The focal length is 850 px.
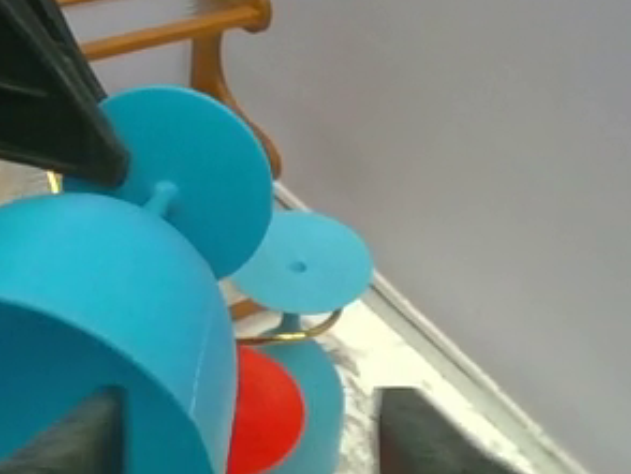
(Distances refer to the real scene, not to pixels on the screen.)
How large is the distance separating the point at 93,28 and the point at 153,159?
0.453 metres

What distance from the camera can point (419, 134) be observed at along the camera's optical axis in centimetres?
81.4

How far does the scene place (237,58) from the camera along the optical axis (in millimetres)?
1008

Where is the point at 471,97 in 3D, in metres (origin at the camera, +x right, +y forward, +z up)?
(0.135, 0.750, 0.120)

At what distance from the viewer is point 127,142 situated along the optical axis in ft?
0.950

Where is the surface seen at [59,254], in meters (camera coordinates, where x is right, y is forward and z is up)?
(-0.048, 0.157, -0.003)

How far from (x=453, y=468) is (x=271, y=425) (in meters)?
0.263

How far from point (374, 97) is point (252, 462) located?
1.834 feet

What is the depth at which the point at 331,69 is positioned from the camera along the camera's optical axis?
0.881m

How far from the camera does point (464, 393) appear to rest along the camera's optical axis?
2.718 feet

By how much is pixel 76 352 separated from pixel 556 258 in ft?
2.072

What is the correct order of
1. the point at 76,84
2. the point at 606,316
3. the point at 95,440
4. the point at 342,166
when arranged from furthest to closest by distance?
the point at 342,166 > the point at 606,316 > the point at 76,84 > the point at 95,440

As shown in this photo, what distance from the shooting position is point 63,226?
0.170 m

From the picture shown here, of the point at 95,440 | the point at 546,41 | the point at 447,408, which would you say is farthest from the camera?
the point at 447,408

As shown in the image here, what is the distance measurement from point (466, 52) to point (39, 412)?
2.080 feet

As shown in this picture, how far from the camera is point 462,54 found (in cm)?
74.0

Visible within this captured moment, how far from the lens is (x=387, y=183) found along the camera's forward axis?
2.871 ft

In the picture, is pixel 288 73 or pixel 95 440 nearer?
pixel 95 440

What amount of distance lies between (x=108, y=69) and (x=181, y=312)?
701 mm

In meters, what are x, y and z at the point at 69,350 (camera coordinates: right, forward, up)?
(-0.046, 0.156, -0.021)

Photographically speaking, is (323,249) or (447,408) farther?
(447,408)

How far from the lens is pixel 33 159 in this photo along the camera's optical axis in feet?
0.936

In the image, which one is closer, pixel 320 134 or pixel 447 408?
pixel 447 408
